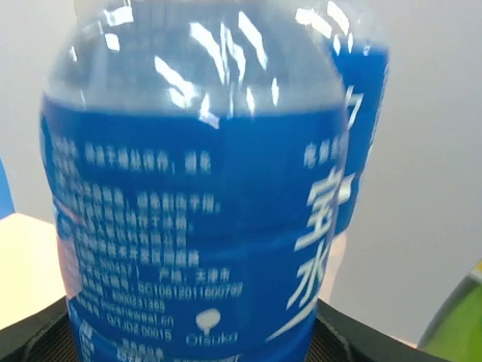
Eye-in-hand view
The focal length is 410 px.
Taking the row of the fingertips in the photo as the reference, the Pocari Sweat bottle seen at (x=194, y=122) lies above it.
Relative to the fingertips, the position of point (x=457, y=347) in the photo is lower.
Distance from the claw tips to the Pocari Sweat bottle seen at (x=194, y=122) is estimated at 10.2 cm.
